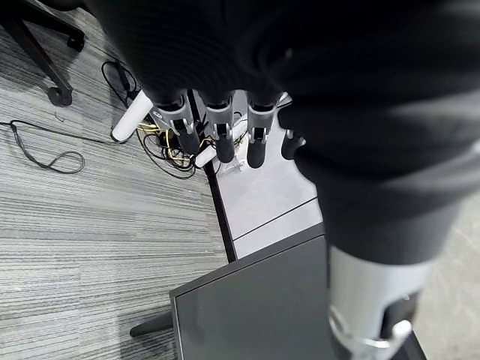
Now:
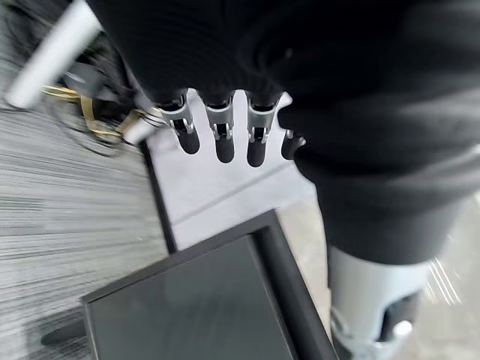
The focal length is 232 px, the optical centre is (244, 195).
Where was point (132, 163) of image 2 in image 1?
[200, 184]
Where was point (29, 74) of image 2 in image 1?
[128, 114]
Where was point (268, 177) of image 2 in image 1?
hidden
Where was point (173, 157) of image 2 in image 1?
[234, 179]
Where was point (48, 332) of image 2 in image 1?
[135, 325]
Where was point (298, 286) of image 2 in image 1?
hidden
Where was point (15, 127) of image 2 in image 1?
[117, 156]
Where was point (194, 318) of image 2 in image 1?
[268, 312]
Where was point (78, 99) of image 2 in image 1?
[158, 131]
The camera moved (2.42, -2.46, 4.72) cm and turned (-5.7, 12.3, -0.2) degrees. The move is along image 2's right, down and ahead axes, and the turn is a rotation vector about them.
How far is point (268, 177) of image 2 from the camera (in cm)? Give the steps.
In image 1: hidden, so can't triangulate
Estimated depth ≈ 75.9 cm
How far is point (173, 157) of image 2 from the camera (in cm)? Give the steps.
In image 1: (234, 179)
Lens distortion: small
Without the rotation = (234, 179) rotated by (5.7, -12.3, 0.2) degrees = (182, 154)
Disparity in x = 182 - 173 = 9 px, too small to triangulate
Estimated depth ≈ 91.1 cm
